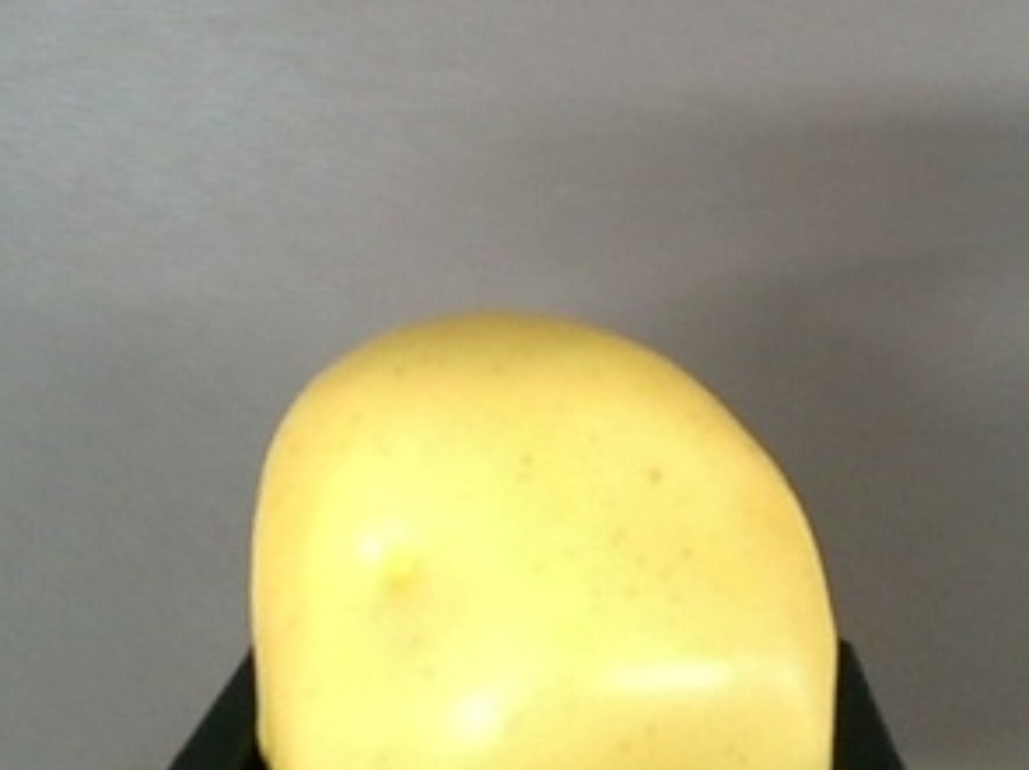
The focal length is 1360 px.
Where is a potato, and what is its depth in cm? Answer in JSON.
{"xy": [540, 614], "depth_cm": 11.7}
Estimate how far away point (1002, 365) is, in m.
0.252
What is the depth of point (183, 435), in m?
0.252
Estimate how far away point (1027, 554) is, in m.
0.255
